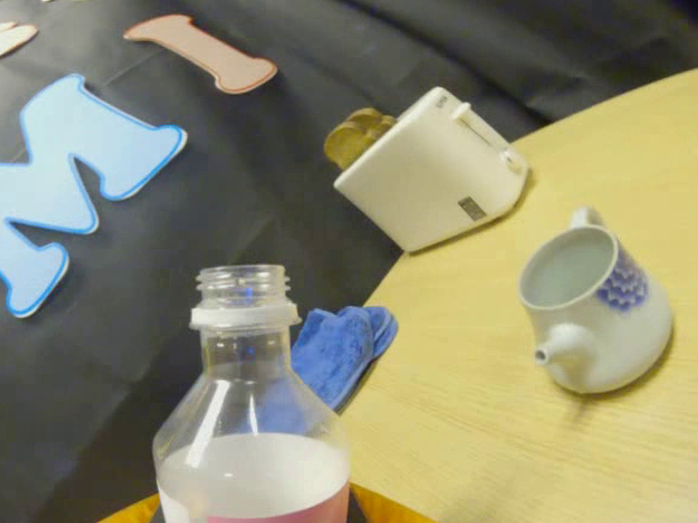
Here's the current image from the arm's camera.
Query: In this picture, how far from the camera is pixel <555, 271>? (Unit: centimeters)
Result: Around 22.0 cm
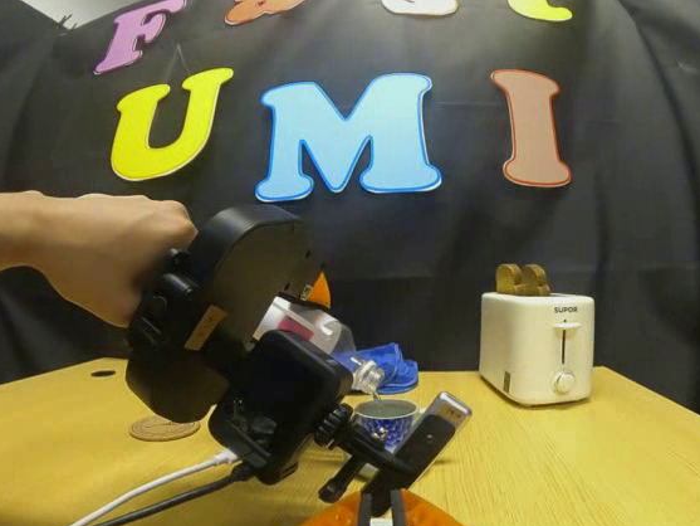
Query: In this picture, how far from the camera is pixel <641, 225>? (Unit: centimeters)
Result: Around 64.1 cm
